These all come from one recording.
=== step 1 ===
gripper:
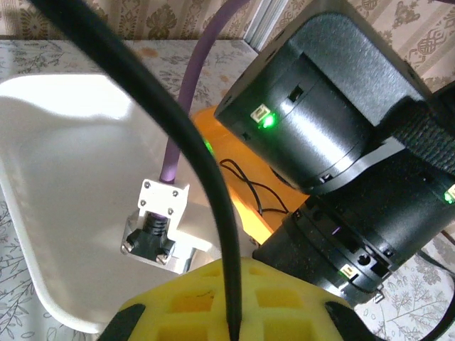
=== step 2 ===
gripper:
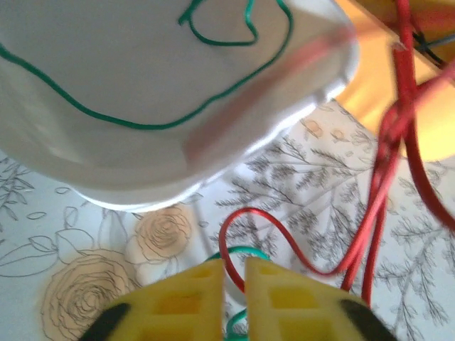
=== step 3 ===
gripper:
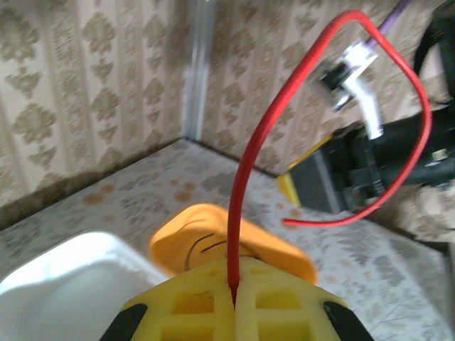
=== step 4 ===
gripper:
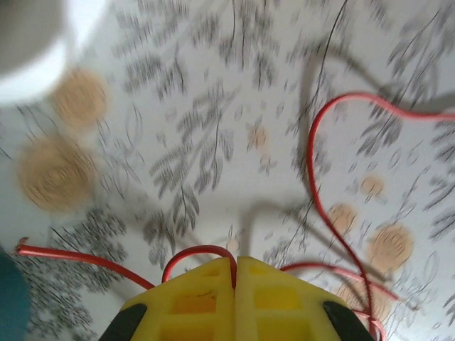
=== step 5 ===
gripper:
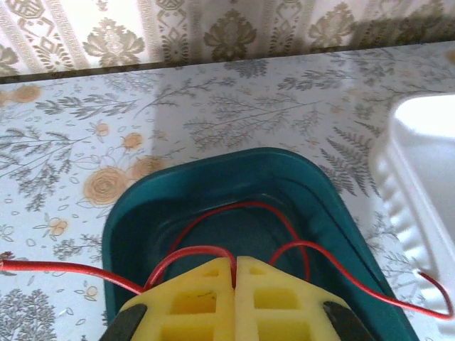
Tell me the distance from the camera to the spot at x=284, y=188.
The camera is 241mm from the spot at x=284, y=188.
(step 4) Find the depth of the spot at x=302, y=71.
Looks like 155mm.
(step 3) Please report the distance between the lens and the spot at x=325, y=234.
I'd say 582mm.
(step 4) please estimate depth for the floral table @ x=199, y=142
About 153mm.
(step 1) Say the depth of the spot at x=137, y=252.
The spot at x=137, y=252 sits about 144mm away.
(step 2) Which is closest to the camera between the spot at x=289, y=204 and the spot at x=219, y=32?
Going with the spot at x=289, y=204.
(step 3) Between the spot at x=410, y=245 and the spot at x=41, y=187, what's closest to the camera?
Should be the spot at x=41, y=187.
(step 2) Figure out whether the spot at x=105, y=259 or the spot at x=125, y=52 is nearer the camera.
I'd say the spot at x=105, y=259.
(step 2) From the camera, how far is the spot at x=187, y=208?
Roughly 146mm from the viewpoint.
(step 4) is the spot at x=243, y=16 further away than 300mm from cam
no
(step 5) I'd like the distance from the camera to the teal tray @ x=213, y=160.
It's roughly 207mm from the lens.
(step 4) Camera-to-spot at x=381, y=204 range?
166mm or so.
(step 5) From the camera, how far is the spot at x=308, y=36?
It's 373mm away.
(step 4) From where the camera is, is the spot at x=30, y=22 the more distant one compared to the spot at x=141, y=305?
yes
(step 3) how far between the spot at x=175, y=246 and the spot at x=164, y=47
Around 456mm, point to point.
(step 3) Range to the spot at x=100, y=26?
Somewhere near 489mm.
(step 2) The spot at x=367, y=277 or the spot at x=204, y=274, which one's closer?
The spot at x=204, y=274, by the look of it.
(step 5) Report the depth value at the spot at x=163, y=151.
It's about 285mm away.
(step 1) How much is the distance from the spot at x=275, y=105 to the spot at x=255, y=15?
Approximately 674mm.
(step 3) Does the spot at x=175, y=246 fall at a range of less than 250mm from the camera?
no
